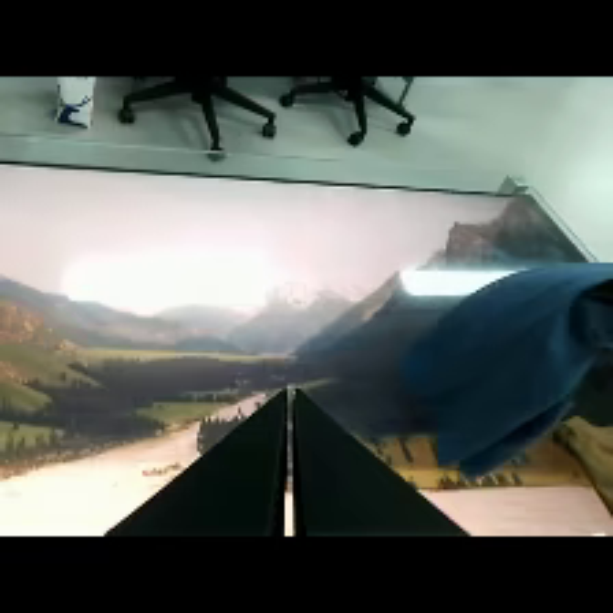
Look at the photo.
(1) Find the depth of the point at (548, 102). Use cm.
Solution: 375.4 cm
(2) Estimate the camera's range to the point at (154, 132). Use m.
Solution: 2.485 m
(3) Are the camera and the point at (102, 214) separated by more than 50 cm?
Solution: yes
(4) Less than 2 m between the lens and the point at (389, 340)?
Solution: yes
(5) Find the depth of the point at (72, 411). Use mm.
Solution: 753 mm
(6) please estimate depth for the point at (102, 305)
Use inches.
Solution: 34.7 in
